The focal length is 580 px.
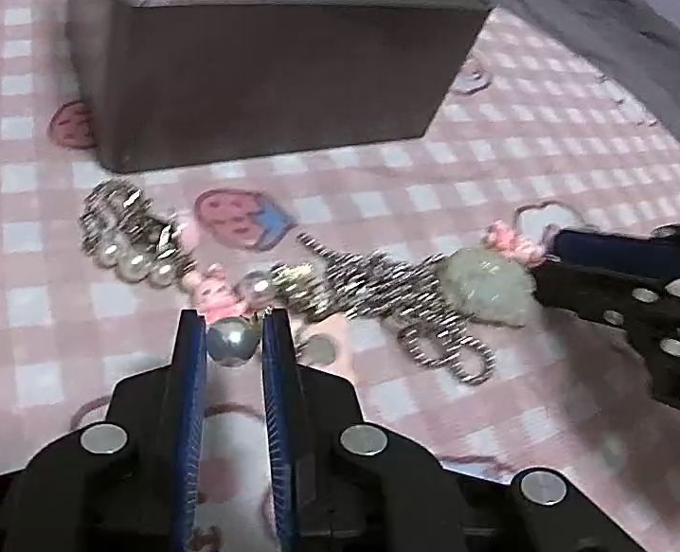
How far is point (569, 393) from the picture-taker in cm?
19.4

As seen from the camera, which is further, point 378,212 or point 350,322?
point 378,212

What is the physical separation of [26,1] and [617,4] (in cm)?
120.3

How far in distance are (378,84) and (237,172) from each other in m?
0.059

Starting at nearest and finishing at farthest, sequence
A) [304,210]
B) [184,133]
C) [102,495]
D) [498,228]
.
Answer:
[102,495] → [184,133] → [304,210] → [498,228]

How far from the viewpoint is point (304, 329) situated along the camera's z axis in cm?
17.0

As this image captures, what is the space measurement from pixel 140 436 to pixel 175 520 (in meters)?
0.016

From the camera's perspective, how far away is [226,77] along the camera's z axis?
0.541 feet

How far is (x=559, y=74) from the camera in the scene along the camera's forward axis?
1.110ft

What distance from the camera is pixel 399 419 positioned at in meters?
0.167

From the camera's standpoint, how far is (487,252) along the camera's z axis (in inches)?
8.38

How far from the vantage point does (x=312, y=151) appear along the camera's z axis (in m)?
0.217

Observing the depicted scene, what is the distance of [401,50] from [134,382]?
14.7 centimetres

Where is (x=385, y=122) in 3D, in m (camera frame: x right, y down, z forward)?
(0.019, -0.059, 0.224)

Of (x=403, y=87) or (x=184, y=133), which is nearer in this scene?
(x=184, y=133)

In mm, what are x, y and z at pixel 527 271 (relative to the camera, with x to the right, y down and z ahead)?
(71, 0, 214)

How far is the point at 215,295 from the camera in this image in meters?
0.164

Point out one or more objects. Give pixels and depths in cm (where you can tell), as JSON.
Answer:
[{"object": "jade pendant", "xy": [492, 290], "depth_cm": 20.1}, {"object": "silver chain", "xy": [406, 304]}, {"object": "pearl earring", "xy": [233, 344], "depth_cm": 12.9}]
